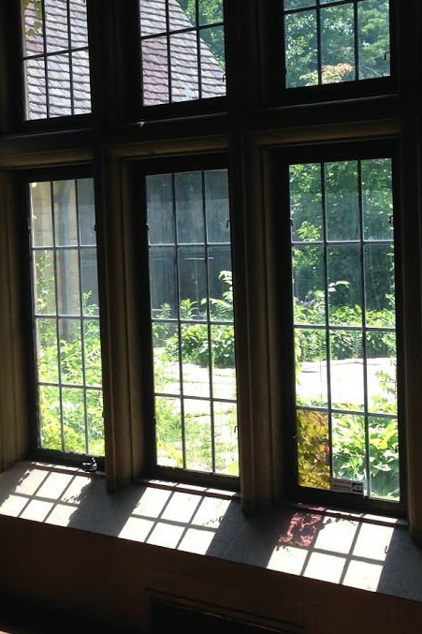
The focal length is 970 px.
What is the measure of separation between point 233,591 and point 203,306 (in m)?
1.33

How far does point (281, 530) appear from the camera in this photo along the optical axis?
169 inches

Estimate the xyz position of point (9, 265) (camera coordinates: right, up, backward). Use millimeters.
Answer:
(-1101, 282, -5318)

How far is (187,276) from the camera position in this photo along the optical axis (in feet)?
15.5

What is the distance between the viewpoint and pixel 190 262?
185 inches

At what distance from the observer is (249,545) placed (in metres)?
4.28

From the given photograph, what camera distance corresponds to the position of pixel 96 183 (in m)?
4.81

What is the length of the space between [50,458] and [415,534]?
2.22 metres

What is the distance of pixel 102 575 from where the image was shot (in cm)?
473

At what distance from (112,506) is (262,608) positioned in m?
1.02

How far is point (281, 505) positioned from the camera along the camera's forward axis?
14.6ft

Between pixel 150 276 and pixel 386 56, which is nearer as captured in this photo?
pixel 386 56

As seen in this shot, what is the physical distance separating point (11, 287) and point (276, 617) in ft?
7.63

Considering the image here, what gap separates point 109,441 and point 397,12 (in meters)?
2.45

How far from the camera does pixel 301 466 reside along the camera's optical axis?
4.46 meters

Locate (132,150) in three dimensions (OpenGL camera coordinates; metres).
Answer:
(-0.38, 0.81, -4.71)

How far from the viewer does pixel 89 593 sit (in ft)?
15.7

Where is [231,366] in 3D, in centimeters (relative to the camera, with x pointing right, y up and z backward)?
(10, -24, -461)

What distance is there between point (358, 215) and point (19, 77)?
219cm
